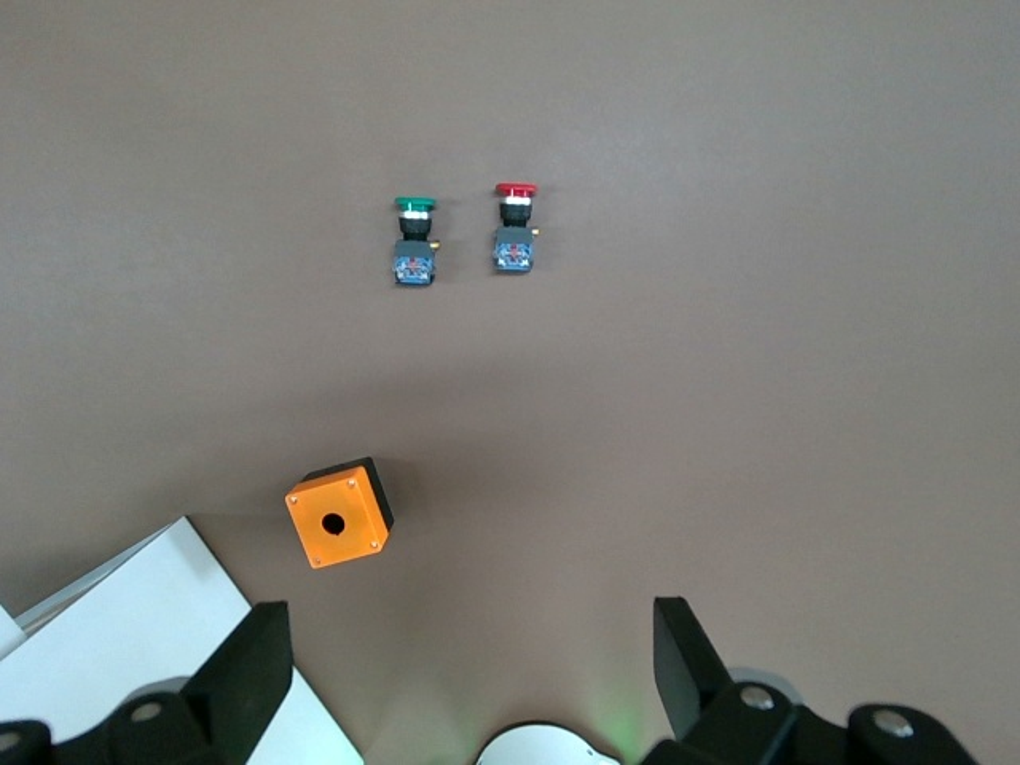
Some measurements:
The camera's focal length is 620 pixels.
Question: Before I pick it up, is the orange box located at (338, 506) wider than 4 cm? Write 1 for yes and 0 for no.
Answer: 1

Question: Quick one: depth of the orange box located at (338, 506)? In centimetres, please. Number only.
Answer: 57.7

